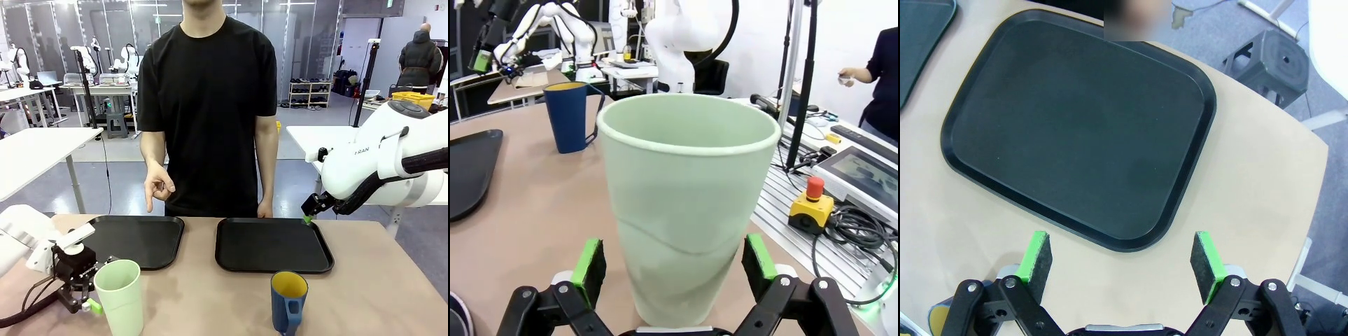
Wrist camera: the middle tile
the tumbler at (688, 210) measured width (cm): 6.8
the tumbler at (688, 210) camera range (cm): 9.5
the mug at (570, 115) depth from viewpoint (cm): 39.3
